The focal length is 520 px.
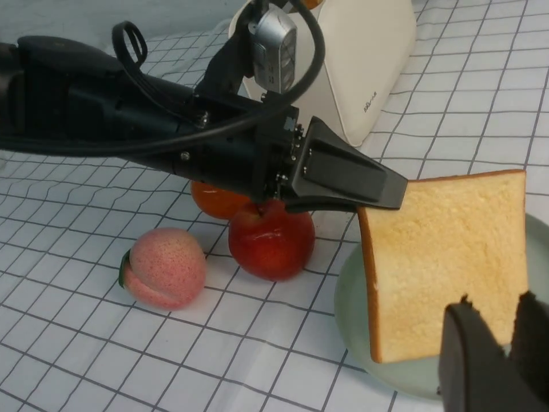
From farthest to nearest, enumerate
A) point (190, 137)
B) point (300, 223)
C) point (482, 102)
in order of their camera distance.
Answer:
point (482, 102), point (300, 223), point (190, 137)

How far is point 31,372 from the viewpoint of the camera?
0.533 meters

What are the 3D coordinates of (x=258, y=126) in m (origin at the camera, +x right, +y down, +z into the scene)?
(-0.009, -0.044, 0.290)

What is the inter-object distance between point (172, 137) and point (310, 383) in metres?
0.236

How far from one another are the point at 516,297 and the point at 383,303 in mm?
89

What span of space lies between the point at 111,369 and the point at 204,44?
2.241ft

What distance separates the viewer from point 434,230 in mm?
338

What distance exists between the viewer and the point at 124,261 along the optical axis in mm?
495

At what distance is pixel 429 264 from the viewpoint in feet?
1.113

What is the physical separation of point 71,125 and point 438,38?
54.7cm

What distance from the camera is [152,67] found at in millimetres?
1013

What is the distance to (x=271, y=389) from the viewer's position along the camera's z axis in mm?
418

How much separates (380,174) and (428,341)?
0.119m

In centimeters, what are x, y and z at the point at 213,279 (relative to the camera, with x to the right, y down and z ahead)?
(-6.2, 7.5, 53.0)

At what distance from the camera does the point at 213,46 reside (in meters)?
0.974

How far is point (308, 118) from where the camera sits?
563mm

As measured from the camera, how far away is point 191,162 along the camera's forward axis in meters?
0.309

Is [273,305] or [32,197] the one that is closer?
[273,305]

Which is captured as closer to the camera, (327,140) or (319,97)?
(327,140)

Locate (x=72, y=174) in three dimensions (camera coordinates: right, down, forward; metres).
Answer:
(-0.310, -0.048, 0.813)

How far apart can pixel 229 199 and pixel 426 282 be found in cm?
25.4

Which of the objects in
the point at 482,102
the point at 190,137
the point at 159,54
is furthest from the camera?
the point at 159,54
